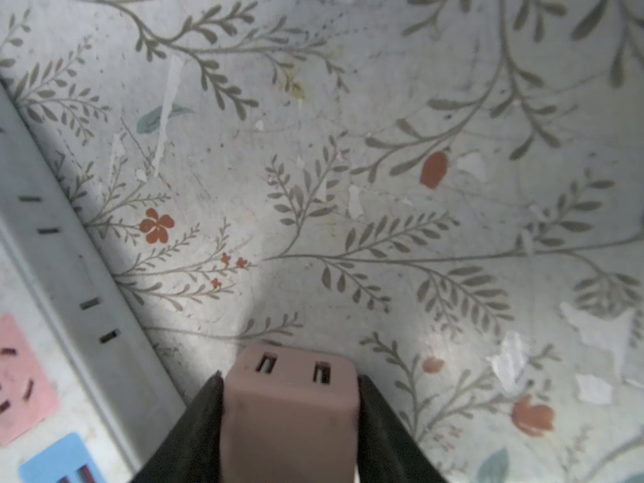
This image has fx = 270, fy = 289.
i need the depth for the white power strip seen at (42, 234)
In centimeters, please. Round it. 8 cm.
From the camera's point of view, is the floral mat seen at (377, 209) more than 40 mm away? Yes.
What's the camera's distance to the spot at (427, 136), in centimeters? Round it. 9 cm.
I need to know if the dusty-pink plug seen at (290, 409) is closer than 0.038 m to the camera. No.
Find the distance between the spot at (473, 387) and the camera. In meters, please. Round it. 0.10 m.
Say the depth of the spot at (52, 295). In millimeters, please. 79 mm.
